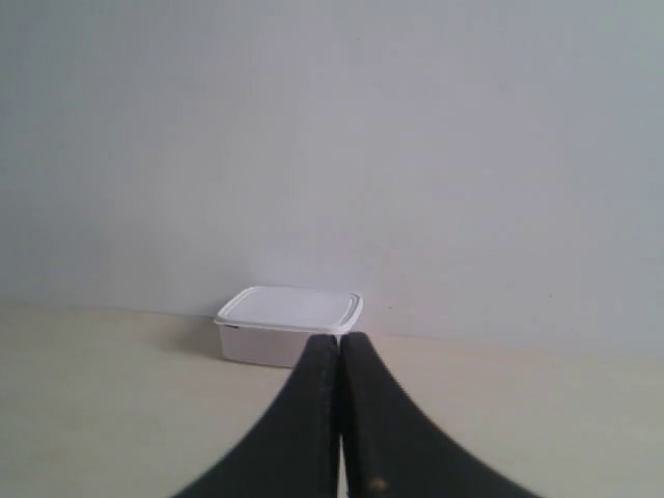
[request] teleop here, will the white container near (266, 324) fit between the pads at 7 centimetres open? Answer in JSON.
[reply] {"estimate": false}
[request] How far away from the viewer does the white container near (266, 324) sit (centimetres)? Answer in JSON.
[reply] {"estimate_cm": 65.9}
